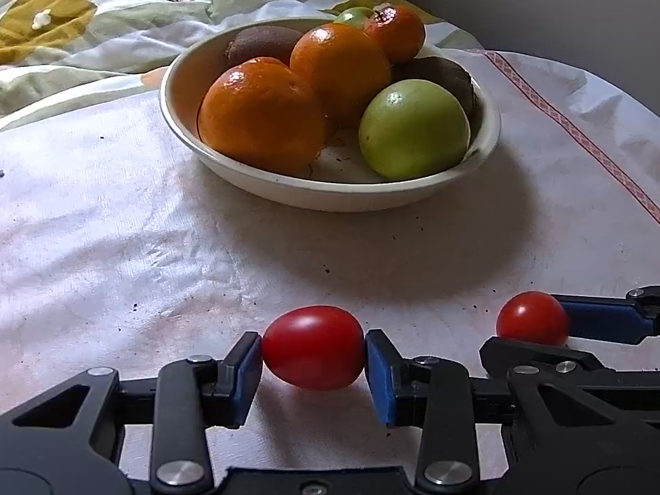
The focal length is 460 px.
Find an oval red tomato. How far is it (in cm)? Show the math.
Location: (313, 348)
Endpoints: (313, 306), (313, 389)
Span in the image = 389 - 306 = 83 px
True span ≈ 2.8 cm
Distance = focal length · true span / span in the image = 460 · 2.8 / 83 = 15.5 cm
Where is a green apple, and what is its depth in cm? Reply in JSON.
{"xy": [414, 129], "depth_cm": 20.6}
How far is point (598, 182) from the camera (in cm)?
27.3
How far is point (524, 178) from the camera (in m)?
0.265
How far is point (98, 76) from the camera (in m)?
0.640
